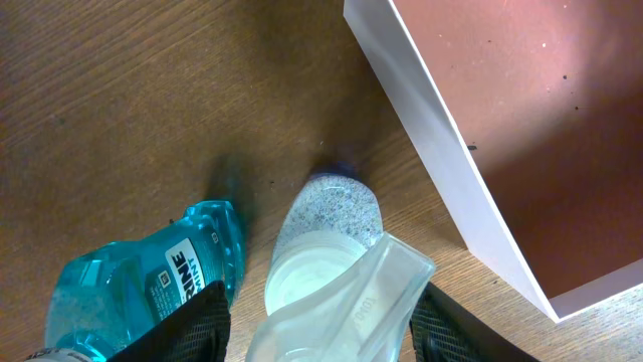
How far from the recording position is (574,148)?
0.728ft

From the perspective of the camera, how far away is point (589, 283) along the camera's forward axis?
0.154 metres

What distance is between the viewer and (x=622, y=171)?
0.728 feet

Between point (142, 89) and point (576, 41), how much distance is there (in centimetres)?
29.9

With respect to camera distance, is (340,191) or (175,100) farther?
(175,100)

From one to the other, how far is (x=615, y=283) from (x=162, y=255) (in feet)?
0.660

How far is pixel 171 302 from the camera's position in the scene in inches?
5.25

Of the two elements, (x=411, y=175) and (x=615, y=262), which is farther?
(x=411, y=175)

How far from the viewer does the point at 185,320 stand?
7.0 centimetres

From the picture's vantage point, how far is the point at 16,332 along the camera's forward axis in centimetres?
26.2

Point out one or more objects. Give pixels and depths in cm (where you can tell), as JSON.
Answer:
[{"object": "clear white-capped bottle", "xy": [327, 250]}, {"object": "teal mouthwash bottle", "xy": [151, 277], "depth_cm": 12.7}]

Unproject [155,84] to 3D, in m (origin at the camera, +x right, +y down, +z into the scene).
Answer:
(-0.119, -0.069, 0.232)

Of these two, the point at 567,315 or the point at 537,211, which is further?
the point at 537,211

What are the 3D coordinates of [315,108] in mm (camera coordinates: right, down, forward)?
(-4, -51, 228)

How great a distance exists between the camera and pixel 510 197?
0.228 metres

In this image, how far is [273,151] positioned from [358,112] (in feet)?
0.215

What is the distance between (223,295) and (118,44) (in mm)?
223

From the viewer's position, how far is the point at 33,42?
0.233m
